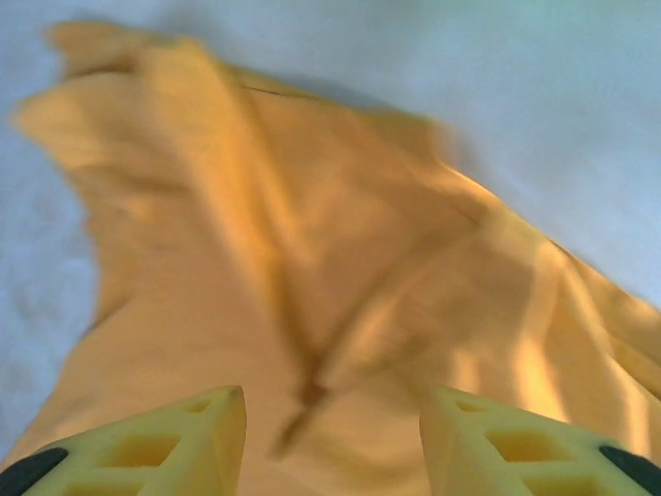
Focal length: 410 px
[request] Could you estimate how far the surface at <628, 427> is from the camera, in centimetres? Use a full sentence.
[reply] The depth of the surface at <628, 427> is 16.0 centimetres.
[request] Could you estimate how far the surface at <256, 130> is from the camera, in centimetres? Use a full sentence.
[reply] The depth of the surface at <256, 130> is 22.5 centimetres.
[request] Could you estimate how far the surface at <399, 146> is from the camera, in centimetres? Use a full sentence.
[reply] The depth of the surface at <399, 146> is 19.0 centimetres.
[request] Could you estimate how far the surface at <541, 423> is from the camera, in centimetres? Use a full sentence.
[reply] The depth of the surface at <541, 423> is 6.7 centimetres.
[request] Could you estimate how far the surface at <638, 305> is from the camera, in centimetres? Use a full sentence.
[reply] The depth of the surface at <638, 305> is 15.3 centimetres.
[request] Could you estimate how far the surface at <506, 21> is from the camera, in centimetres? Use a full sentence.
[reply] The depth of the surface at <506, 21> is 16.2 centimetres.
